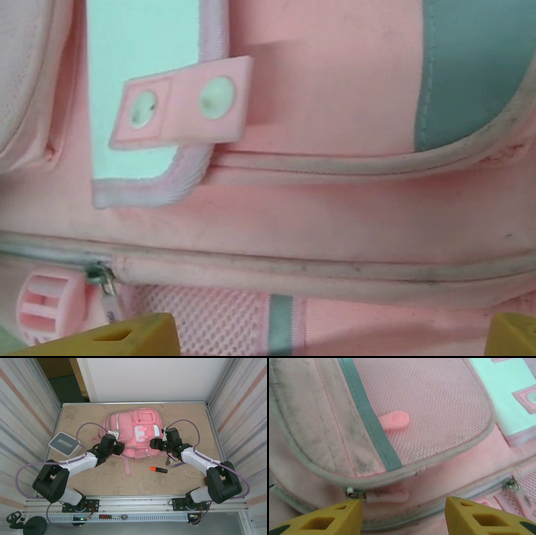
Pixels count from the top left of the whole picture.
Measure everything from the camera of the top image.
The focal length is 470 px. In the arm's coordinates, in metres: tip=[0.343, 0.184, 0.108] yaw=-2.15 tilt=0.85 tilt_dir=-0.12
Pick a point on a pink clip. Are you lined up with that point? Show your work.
Pink clip: at (46, 305)
Going straight down, the gripper lands at: (420, 321)
Gap right in the picture ≈ -0.158 m
Gap up in the picture ≈ 0.003 m
Picture right, in the arm's axes = (cos(yaw), sin(yaw)) = (cos(-2.15), sin(-2.15)) = (-0.547, -0.837)
Picture up, in the arm's axes = (-sin(yaw), cos(yaw)) = (0.837, -0.547)
Move = gap right * picture right + gap up * picture up = -0.158 * (-0.547, -0.837) + 0.003 * (0.837, -0.547) = (0.089, 0.131) m
New position = tip + move = (0.343, 0.184) + (0.089, 0.131) = (0.432, 0.315) m
Distance to move = sqrt(0.089^2 + 0.131^2) = 0.158 m
Lined up (within 0.02 m)? 0.158 >= 0.02, so no
